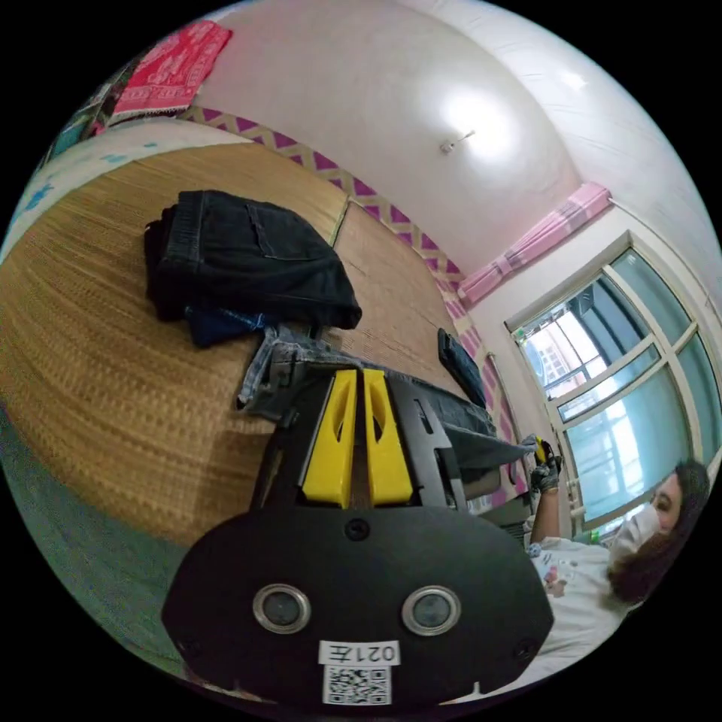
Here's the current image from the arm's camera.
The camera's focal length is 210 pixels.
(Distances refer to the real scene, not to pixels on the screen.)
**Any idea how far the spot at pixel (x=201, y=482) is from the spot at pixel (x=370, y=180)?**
247.9 cm.

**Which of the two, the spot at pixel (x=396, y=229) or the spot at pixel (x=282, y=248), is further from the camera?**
The spot at pixel (x=396, y=229).

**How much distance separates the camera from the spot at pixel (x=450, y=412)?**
82.5 cm.

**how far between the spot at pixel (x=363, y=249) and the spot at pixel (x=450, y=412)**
100.9 cm.

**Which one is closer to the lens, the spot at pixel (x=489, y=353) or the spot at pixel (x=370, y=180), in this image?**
The spot at pixel (x=370, y=180).

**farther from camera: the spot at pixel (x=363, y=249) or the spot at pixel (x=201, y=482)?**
The spot at pixel (x=363, y=249).

